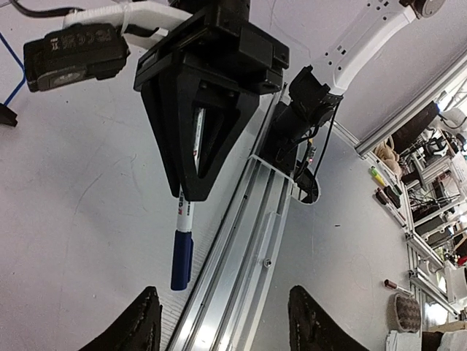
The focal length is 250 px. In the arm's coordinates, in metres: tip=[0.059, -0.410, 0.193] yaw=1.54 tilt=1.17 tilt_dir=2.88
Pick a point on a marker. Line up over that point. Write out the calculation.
Marker: pixel (182, 259)
Where the gripper would land: (143, 316)
Offset right in the picture ≈ -0.002 m
Offset up in the picture ≈ 0.032 m
Picture right, in the arm's axes = (cos(yaw), sin(yaw)) = (cos(1.54), sin(1.54)) = (0.031, 1.000)
Picture up, in the arm's axes = (-sin(yaw), cos(yaw)) = (-1.000, 0.031)
Move = offset right × picture right + offset up × picture up = -0.002 × (0.031, 1.000) + 0.032 × (-1.000, 0.031) = (-0.032, -0.001) m
Goal = tip + move = (0.059, -0.410) + (-0.032, -0.001) = (0.027, -0.411) m
Distance to move = √((-0.032)² + (-0.001)²) = 0.032 m
Already lined up (within 0.02 m)? 0.032 ≥ 0.02, so no
